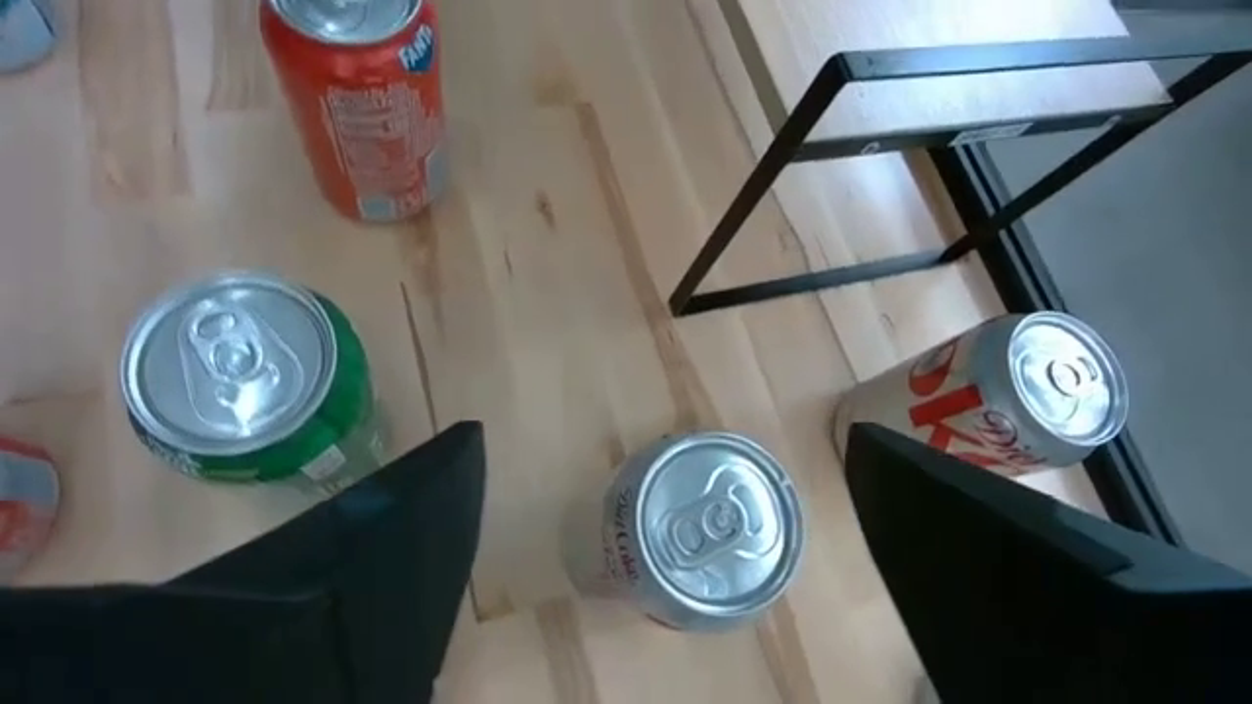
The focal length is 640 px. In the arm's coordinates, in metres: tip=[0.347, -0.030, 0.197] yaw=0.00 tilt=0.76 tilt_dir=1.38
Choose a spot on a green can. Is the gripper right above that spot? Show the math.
Green can: at (245, 382)
Spot straight below the gripper: (601, 522)
Offset right in the picture ≈ -0.102 m
Offset up in the picture ≈ 0.032 m
Picture right, in the arm's axes = (cos(yaw), sin(yaw)) = (cos(0.00), sin(0.00)) = (1.000, 0.000)
Picture up, in the arm's axes = (-sin(yaw), cos(yaw)) = (0.000, 1.000)
Move = offset right × picture right + offset up × picture up = -0.102 × (1.000, 0.000) + 0.032 × (0.000, 1.000) = (-0.102, 0.032) m
Goal = tip + move = (0.347, -0.030) + (-0.102, 0.032) = (0.245, 0.002) m
Length of the move = √((-0.102)² + 0.032²) = 0.107 m
Lined up (within 0.02 m)? 0.107 ≥ 0.02, so no
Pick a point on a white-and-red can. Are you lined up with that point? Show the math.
White-and-red can: at (1028, 399)
Spot straight below the gripper: (601, 522)
Offset right in the picture ≈ 0.159 m
Offset up in the picture ≈ 0.047 m
Picture right, in the arm's axes = (cos(yaw), sin(yaw)) = (cos(0.00), sin(0.00)) = (1.000, 0.000)
Picture up, in the arm's axes = (-sin(yaw), cos(yaw)) = (0.000, 1.000)
Move = offset right × picture right + offset up × picture up = 0.159 × (1.000, 0.000) + 0.047 × (0.000, 1.000) = (0.159, 0.047) m
Goal = tip + move = (0.347, -0.030) + (0.159, 0.047) = (0.506, 0.017) m
Length of the move = √(0.159² + 0.047²) = 0.166 m
Lined up (within 0.02 m)? 0.166 ≥ 0.02, so no
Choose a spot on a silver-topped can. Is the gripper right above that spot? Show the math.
Silver-topped can: at (695, 528)
Spot straight below the gripper: (601, 522)
Offset right in the picture ≈ 0.026 m
Offset up in the picture ≈ -0.003 m
Picture right, in the arm's axes = (cos(yaw), sin(yaw)) = (cos(0.00), sin(0.00)) = (1.000, 0.000)
Picture up, in the arm's axes = (-sin(yaw), cos(yaw)) = (0.000, 1.000)
Move = offset right × picture right + offset up × picture up = 0.026 × (1.000, 0.000) + (-0.003) × (0.000, 1.000) = (0.026, -0.003) m
Goal = tip + move = (0.347, -0.030) + (0.026, -0.003) = (0.373, -0.033) m
Length of the move = √(0.026² + (-0.003)²) = 0.026 m
Lined up (within 0.02 m)? 0.026 ≥ 0.02, so no
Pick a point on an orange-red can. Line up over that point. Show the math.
Orange-red can: at (362, 98)
Spot straight below the gripper: (601, 522)
Offset right in the picture ≈ -0.094 m
Offset up in the picture ≈ 0.153 m
Picture right, in the arm's axes = (cos(yaw), sin(yaw)) = (cos(0.00), sin(0.00)) = (1.000, 0.000)
Picture up, in the arm's axes = (-sin(yaw), cos(yaw)) = (0.000, 1.000)
Move = offset right × picture right + offset up × picture up = -0.094 × (1.000, 0.000) + 0.153 × (0.000, 1.000) = (-0.094, 0.153) m
Goal = tip + move = (0.347, -0.030) + (-0.094, 0.153) = (0.253, 0.123) m
Length of the move = √((-0.094)² + 0.153²) = 0.180 m
Lined up already (within 0.02 m)? 0.180 ≥ 0.02, so no
